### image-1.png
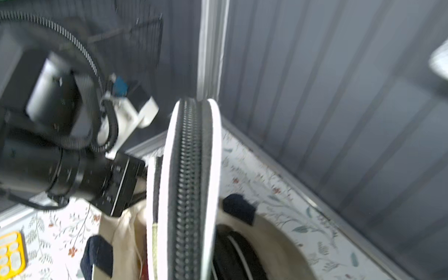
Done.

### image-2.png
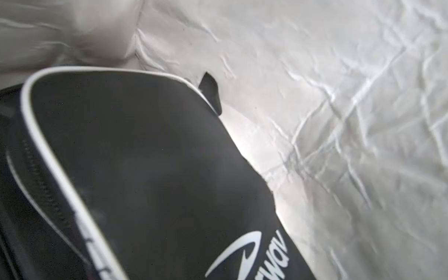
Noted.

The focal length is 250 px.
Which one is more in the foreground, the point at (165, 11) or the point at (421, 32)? The point at (421, 32).
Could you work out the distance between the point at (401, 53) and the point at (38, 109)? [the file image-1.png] Approximately 0.456 m.
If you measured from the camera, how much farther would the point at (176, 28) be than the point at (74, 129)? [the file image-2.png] Approximately 0.140 m.
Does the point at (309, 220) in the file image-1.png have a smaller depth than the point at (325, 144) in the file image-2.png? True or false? False.
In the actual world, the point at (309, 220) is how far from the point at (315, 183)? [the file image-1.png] Approximately 0.084 m.
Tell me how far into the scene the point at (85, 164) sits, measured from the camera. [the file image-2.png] Approximately 0.074 m.
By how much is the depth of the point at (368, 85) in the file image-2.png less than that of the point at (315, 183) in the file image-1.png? 0.424 m.
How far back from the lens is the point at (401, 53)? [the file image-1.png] Approximately 0.405 m.
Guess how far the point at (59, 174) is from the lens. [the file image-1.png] Approximately 0.205 m.
